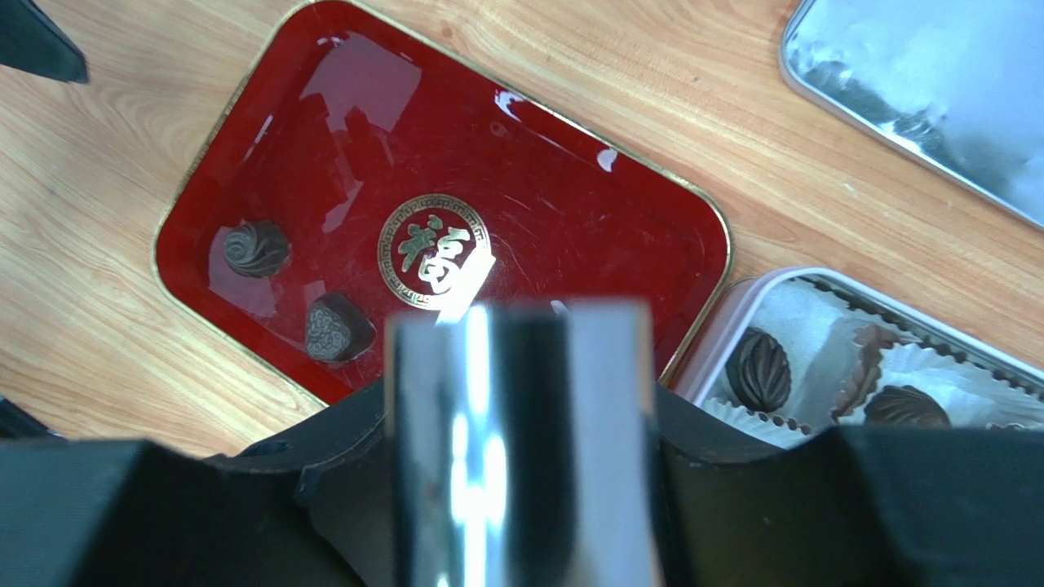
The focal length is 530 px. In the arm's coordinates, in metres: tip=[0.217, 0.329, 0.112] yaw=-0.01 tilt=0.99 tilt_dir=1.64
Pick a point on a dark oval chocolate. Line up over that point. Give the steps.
Dark oval chocolate: at (759, 365)
Going straight down, the gripper lands at: (513, 352)
Offset right in the picture ≈ 0.090 m
Offset up in the picture ≈ -0.007 m
Picture right, in the arm's axes = (cos(yaw), sin(yaw)) = (cos(-0.01), sin(-0.01)) = (1.000, -0.010)
Picture up, in the arm's axes = (-sin(yaw), cos(yaw)) = (0.010, 1.000)
Move = offset right × picture right + offset up × picture up = 0.090 × (1.000, -0.010) + (-0.007) × (0.010, 1.000) = (0.090, -0.008) m
Target = tip + move = (0.217, 0.329) + (0.090, -0.008) = (0.307, 0.321) m
Distance to move = √(0.090² + (-0.008)²) = 0.090 m
Lined up already (within 0.02 m)? 0.090 ≥ 0.02, so no
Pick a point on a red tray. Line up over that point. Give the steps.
Red tray: at (364, 127)
Going straight down, the gripper lands at: (513, 352)
Offset right in the picture ≈ -0.087 m
Offset up in the picture ≈ 0.110 m
Picture right, in the arm's axes = (cos(yaw), sin(yaw)) = (cos(-0.01), sin(-0.01)) = (1.000, -0.010)
Picture up, in the arm's axes = (-sin(yaw), cos(yaw)) = (0.010, 1.000)
Move = offset right × picture right + offset up × picture up = -0.087 × (1.000, -0.010) + 0.110 × (0.010, 1.000) = (-0.086, 0.111) m
Target = tip + move = (0.217, 0.329) + (-0.086, 0.111) = (0.131, 0.440) m
Distance to move = √((-0.086)² + 0.111²) = 0.140 m
Lined up already (within 0.02 m)? 0.140 ≥ 0.02, so no
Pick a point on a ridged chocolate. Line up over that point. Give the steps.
Ridged chocolate: at (255, 241)
Going straight down, the gripper lands at: (513, 352)
Offset right in the picture ≈ -0.134 m
Offset up in the picture ≈ 0.052 m
Picture right, in the arm's axes = (cos(yaw), sin(yaw)) = (cos(-0.01), sin(-0.01)) = (1.000, -0.010)
Picture up, in the arm's axes = (-sin(yaw), cos(yaw)) = (0.010, 1.000)
Move = offset right × picture right + offset up × picture up = -0.134 × (1.000, -0.010) + 0.052 × (0.010, 1.000) = (-0.133, 0.053) m
Target = tip + move = (0.217, 0.329) + (-0.133, 0.053) = (0.084, 0.382) m
Distance to move = √((-0.133)² + 0.053²) = 0.143 m
Lined up already (within 0.02 m)? 0.143 ≥ 0.02, so no
